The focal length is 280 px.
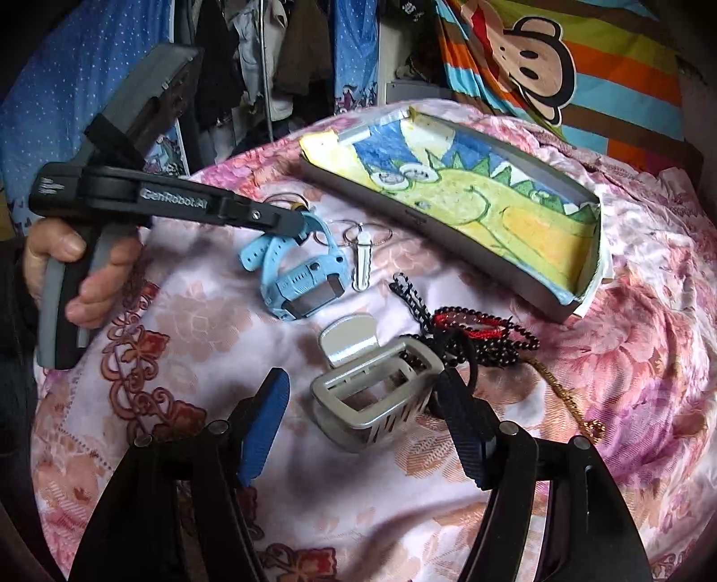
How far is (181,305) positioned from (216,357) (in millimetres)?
57

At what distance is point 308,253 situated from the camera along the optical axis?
23.7 cm

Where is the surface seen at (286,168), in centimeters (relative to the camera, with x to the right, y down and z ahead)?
(-10.9, -19.7, 36.0)

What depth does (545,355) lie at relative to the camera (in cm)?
15.7

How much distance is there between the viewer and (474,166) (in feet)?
1.103

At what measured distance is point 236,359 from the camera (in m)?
0.143

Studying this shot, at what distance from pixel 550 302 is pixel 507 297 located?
0.137ft

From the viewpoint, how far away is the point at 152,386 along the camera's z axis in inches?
4.31

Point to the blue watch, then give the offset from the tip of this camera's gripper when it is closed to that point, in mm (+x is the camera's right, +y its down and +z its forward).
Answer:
(308, 273), offset (-32, -54, 32)

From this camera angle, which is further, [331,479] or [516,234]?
[516,234]

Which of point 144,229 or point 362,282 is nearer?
point 362,282

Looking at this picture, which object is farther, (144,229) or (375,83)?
(375,83)

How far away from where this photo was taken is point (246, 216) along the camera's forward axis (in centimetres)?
14.6

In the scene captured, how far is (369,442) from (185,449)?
7.6cm

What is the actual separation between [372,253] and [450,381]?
0.531 feet

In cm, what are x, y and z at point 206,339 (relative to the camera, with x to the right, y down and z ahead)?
(-9.2, 2.2, 14.7)

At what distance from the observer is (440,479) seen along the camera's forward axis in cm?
10.9

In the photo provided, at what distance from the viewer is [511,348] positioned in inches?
6.71
